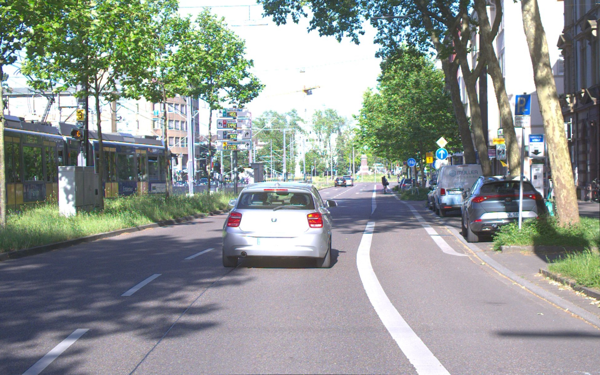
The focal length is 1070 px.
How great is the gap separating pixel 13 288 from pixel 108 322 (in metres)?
3.64

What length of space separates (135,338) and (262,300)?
131 inches

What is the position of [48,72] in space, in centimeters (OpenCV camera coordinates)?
(-743, -330, 3195)

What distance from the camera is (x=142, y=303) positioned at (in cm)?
1247

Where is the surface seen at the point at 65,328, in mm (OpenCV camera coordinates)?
(-2276, 1410, 10465)

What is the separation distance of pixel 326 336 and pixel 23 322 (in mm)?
3096

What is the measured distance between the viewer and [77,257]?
19.6 meters

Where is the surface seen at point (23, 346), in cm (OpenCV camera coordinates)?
(-240, 141, 935)

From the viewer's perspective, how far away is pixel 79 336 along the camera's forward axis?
32.8ft

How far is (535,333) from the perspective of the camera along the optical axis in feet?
35.0

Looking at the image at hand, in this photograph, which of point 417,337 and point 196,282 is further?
point 196,282

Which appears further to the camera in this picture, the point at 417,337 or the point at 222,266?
the point at 222,266

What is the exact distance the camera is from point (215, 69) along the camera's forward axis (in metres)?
49.0

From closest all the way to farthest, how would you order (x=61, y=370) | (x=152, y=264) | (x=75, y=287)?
1. (x=61, y=370)
2. (x=75, y=287)
3. (x=152, y=264)

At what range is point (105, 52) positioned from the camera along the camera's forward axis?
3102 centimetres

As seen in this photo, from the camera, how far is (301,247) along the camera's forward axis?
53.9ft

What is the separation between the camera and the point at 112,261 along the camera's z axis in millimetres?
18704

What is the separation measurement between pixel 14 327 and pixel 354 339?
340 cm

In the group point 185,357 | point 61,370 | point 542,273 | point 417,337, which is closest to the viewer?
point 61,370

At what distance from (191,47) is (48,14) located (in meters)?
17.8

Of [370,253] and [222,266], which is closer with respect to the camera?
[222,266]

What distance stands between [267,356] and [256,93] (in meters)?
41.3

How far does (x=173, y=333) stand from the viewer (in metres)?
10.2
